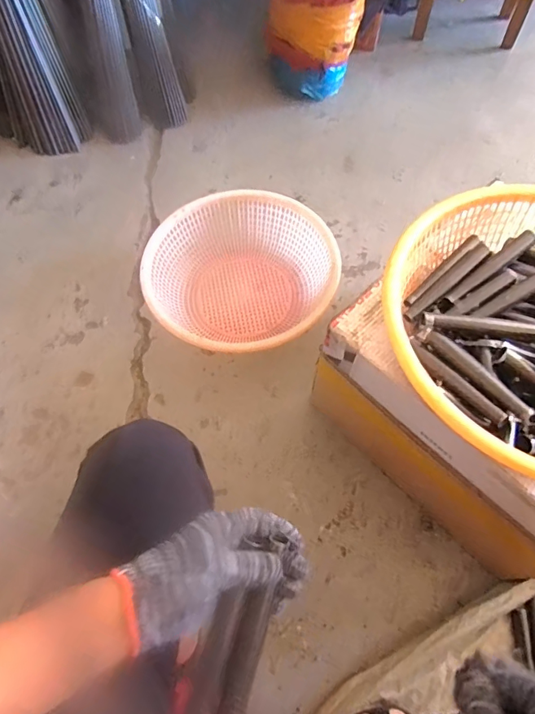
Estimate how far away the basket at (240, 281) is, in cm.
98.1
